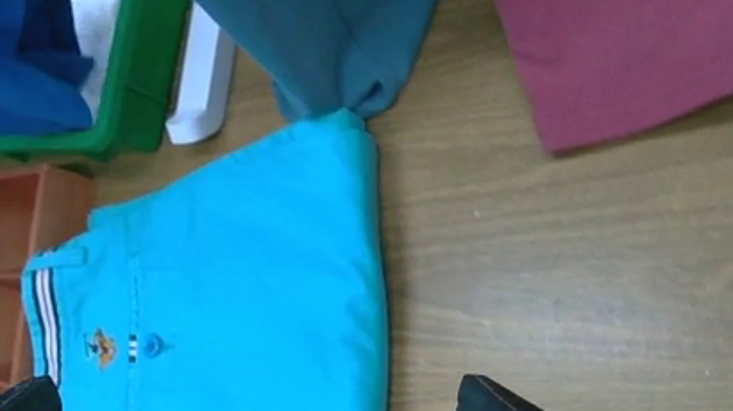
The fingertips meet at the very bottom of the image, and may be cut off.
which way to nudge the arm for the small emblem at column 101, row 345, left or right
Left.
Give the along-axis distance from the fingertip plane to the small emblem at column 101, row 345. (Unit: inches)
Close to 9 in.
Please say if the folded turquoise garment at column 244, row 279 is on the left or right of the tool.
Should be left.
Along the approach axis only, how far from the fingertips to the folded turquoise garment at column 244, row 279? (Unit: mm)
Estimated 201 mm.
